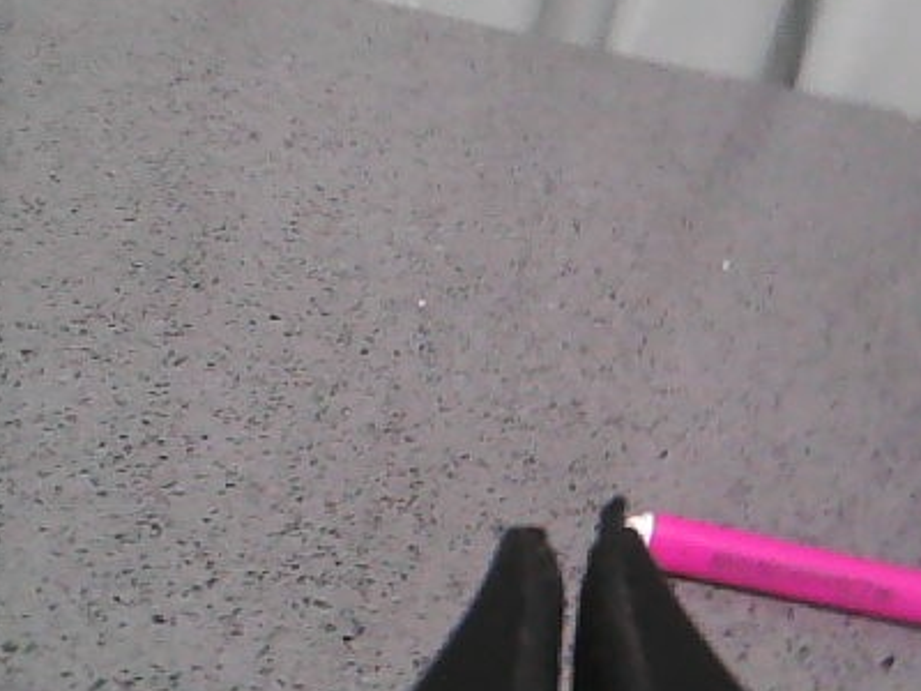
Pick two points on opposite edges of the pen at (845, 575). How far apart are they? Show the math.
Real size ≈ 1.6 cm
Endpoints: (838, 610), (850, 556)
Size in pixels = sqrt((850 - 838)^2 + (610 - 556)^2) = 55 px
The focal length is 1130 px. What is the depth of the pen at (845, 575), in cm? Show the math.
Distance = focal length * real size / size in pixels = 1130 * 1.6 / 55 = 32.9 cm
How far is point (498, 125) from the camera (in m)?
0.514
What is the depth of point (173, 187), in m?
0.410
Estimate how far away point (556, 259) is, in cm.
44.0
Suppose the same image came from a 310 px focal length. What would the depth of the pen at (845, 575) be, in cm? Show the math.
Distance = focal length * real size / size in pixels = 310 * 1.6 / 55 = 9.0 cm
